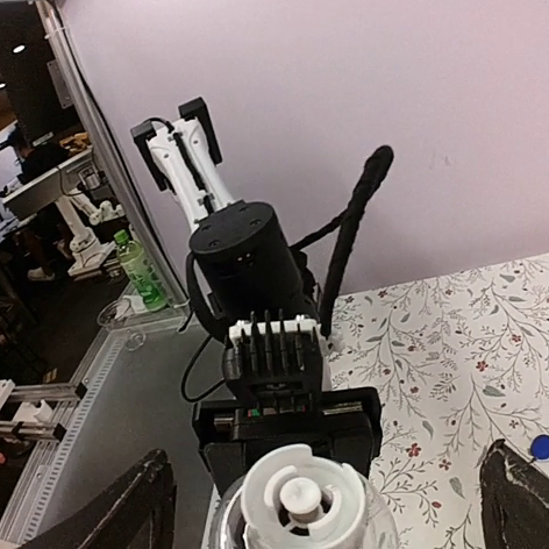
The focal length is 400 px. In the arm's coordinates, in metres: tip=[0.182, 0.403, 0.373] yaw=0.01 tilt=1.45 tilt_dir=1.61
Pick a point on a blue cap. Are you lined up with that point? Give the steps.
Blue cap: pixel (543, 444)
Spot straight below the gripper: (326, 470)
Error right in the image ≈ 0.177 m
Error up in the image ≈ 0.165 m
Image right, in the arm's axes = (cos(yaw), sin(yaw)) = (cos(0.01), sin(0.01)) = (1.000, 0.010)
Image up, in the arm's axes = (-sin(yaw), cos(yaw)) = (-0.010, 1.000)
Move = error right × image right + error up × image up = 0.177 × (1.000, 0.010) + 0.165 × (-0.010, 1.000) = (0.175, 0.167) m
Target = tip + move = (0.182, 0.403) + (0.175, 0.167) = (0.357, 0.570) m
Length of the move = √(0.175² + 0.167²) = 0.242 m
Lined up (within 0.02 m)? 0.242 ≥ 0.02, so no
